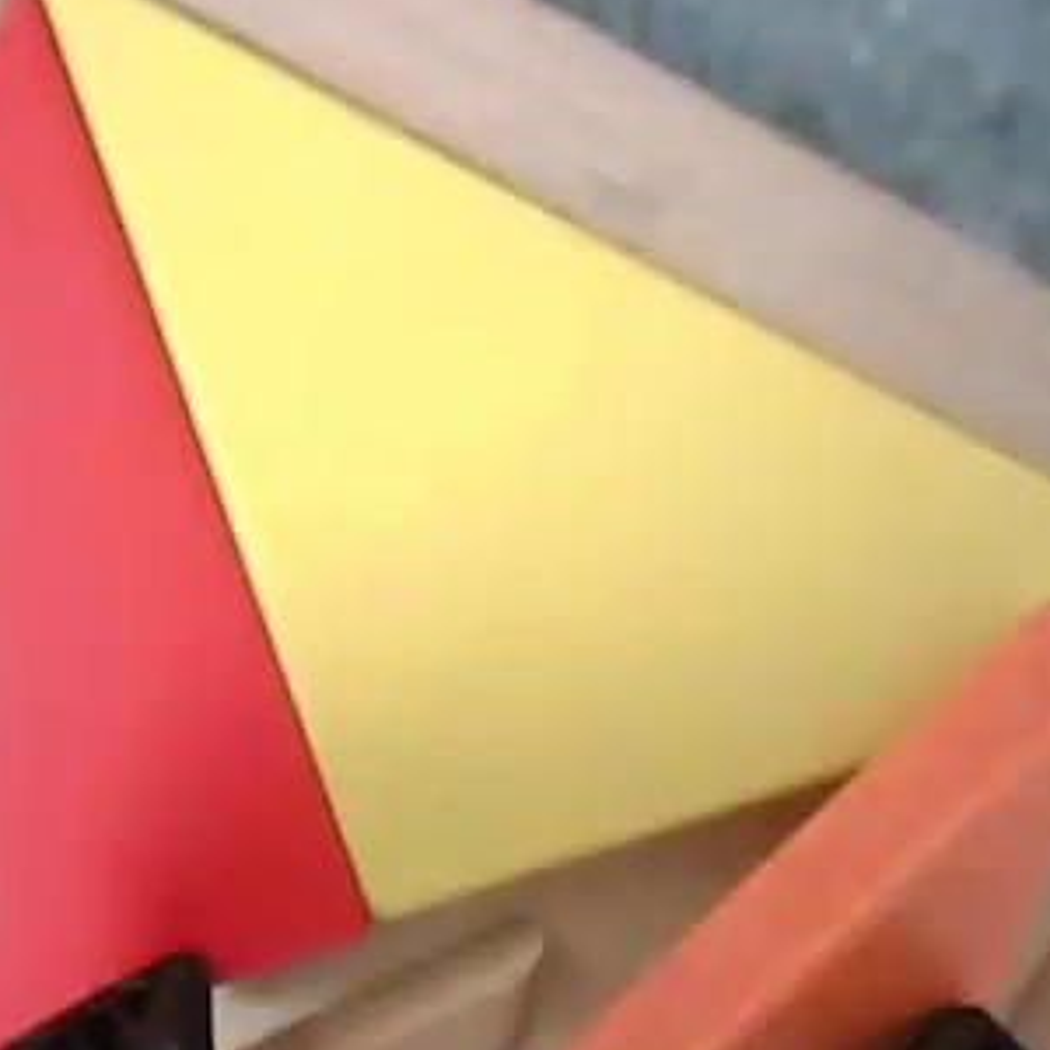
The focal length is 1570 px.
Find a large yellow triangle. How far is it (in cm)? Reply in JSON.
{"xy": [607, 565], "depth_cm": 11.1}
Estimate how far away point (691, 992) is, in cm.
10.6
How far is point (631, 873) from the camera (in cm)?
12.3
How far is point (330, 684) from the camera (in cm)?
11.3
